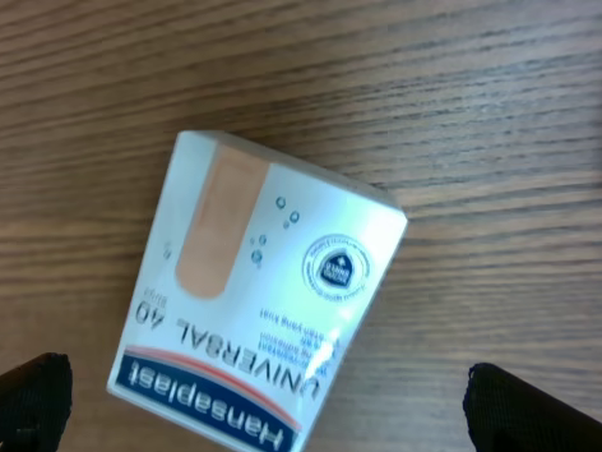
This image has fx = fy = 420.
How far are you from the white box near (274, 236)? Measure from the fingertips. Roughly is fine.
Answer:
5 cm
